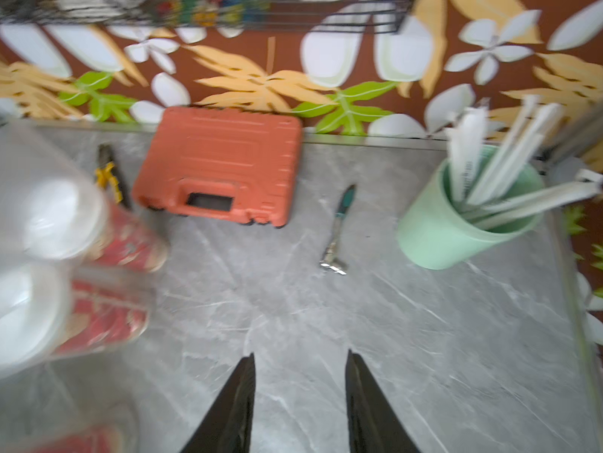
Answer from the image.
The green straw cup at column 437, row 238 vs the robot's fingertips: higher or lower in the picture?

higher

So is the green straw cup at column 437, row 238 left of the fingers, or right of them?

right

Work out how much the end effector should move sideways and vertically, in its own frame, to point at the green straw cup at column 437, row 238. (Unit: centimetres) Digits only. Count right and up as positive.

17.7, -6.7

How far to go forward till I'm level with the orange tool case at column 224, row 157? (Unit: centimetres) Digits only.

37.1

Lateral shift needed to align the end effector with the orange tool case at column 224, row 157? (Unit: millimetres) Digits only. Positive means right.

-123

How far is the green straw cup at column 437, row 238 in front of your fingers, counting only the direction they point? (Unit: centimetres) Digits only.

21.7

